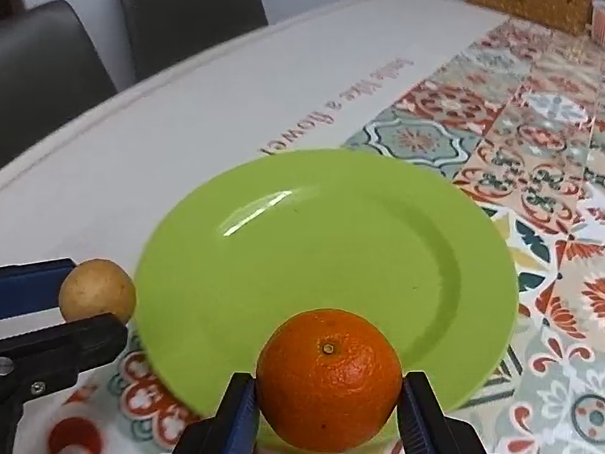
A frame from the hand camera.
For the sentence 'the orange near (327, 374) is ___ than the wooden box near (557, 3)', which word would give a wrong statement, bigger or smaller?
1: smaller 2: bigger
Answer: 2
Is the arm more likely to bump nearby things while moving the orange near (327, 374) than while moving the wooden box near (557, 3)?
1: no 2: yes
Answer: 1
